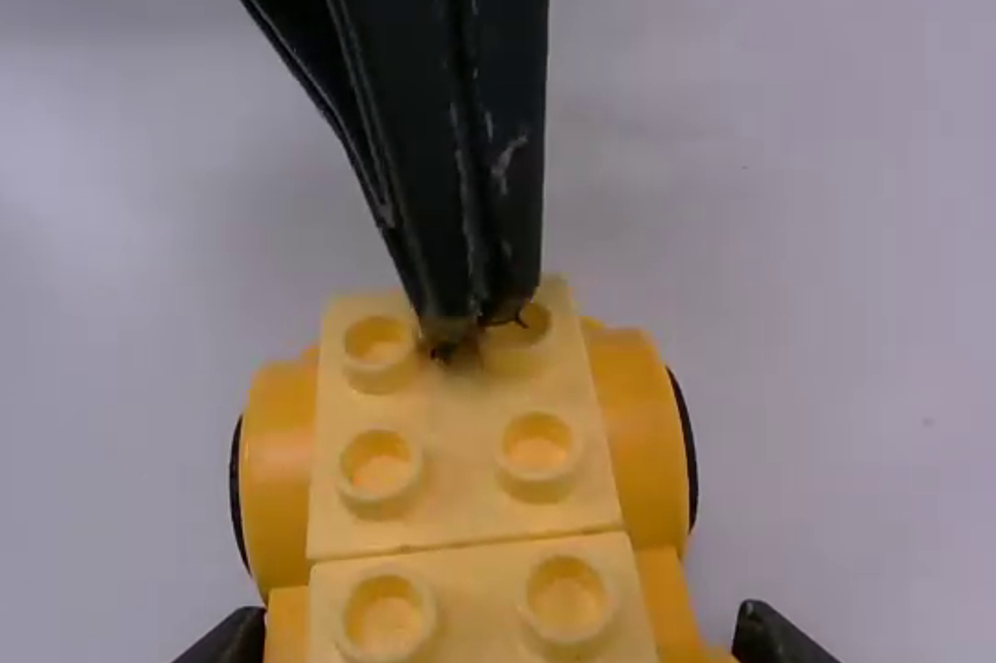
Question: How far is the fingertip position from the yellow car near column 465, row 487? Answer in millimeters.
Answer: The gap is 29 mm.

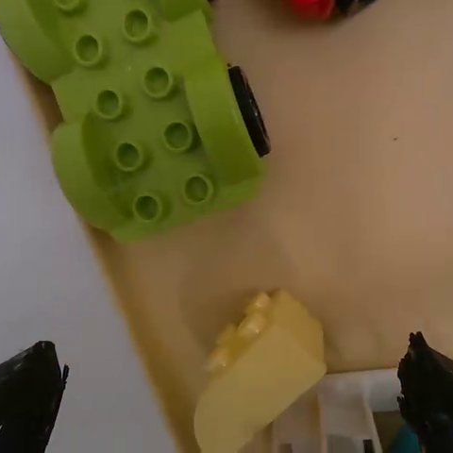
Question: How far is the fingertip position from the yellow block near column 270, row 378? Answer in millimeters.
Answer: The gap is 27 mm.

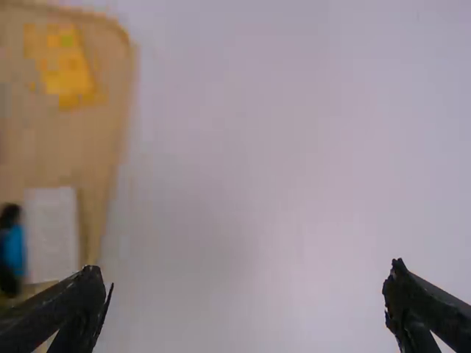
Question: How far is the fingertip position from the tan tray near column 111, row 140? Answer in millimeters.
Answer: The gap is 182 mm.

